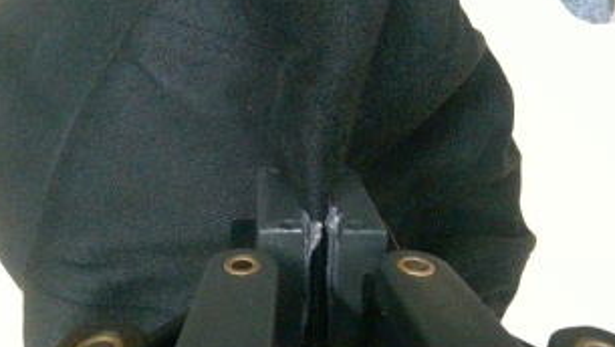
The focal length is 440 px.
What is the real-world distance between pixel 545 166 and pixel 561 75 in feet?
0.193

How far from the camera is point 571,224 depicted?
281 millimetres

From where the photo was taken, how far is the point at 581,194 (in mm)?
284

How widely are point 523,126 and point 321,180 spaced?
9.20 inches

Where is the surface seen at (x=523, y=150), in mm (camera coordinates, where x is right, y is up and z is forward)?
(130, 14, 283)

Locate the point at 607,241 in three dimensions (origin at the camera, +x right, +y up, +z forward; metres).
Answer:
(0.179, -0.041, 0.283)

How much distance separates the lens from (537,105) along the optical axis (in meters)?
0.287

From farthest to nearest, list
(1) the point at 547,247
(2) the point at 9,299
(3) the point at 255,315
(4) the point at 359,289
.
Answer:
(1) the point at 547,247 → (2) the point at 9,299 → (4) the point at 359,289 → (3) the point at 255,315

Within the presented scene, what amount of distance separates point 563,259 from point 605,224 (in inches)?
1.35

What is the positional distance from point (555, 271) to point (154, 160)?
25.0cm

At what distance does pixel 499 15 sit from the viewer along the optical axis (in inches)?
11.47

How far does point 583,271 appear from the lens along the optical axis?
0.279 meters

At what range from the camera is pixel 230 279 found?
69mm

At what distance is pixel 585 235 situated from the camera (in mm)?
282

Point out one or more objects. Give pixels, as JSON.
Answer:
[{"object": "raised black cap", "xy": [236, 118]}]

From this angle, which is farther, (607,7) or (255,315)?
(607,7)

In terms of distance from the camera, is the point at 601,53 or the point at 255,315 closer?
the point at 255,315

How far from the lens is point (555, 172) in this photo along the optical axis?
28.4 cm
